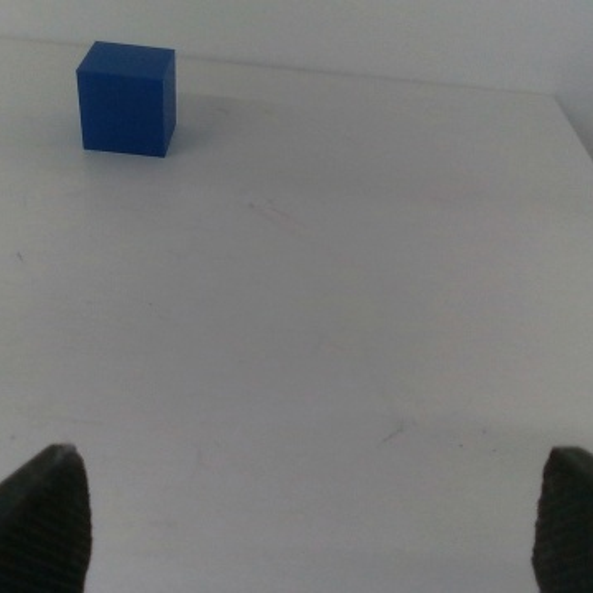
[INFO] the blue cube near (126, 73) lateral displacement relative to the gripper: left 9.7 centimeters
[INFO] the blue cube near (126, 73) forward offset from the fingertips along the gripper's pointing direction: 35.8 centimeters
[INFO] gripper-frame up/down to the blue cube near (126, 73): up 4.6 centimeters
